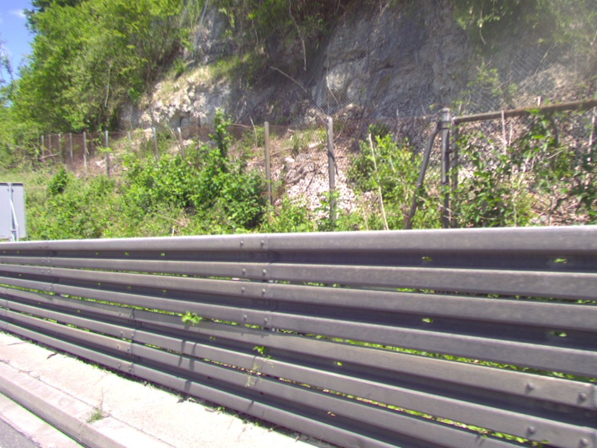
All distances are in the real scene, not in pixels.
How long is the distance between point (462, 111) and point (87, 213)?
12.2 metres

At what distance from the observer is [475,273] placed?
7.53 ft

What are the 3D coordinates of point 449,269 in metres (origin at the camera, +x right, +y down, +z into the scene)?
(0.74, 0.22, 2.39)

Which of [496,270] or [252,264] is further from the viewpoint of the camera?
[252,264]

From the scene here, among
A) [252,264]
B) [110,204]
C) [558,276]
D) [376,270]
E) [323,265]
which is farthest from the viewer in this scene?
[110,204]

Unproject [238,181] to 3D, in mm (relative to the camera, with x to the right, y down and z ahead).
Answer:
(-1209, -842, 10291)

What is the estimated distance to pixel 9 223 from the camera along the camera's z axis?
11.9 metres

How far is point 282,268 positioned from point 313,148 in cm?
1067

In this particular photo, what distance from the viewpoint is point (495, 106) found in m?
4.30

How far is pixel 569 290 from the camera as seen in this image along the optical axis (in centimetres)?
207

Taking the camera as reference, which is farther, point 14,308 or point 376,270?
point 14,308

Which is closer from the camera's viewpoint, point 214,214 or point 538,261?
point 538,261

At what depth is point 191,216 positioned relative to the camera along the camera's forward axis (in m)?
10.3

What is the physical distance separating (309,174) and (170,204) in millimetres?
3186

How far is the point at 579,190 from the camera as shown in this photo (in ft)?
11.4

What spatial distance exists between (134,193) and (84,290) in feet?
27.1

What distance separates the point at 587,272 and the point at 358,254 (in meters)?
1.26

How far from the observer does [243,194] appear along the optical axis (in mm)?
9826

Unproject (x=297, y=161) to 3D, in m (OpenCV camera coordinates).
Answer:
(-0.01, -1.46, 12.00)

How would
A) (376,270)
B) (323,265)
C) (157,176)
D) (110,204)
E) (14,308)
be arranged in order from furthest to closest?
1. (110,204)
2. (157,176)
3. (14,308)
4. (323,265)
5. (376,270)

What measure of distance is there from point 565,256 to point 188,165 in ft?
37.2

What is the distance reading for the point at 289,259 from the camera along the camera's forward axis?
3.22 m

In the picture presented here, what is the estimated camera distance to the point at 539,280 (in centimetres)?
211
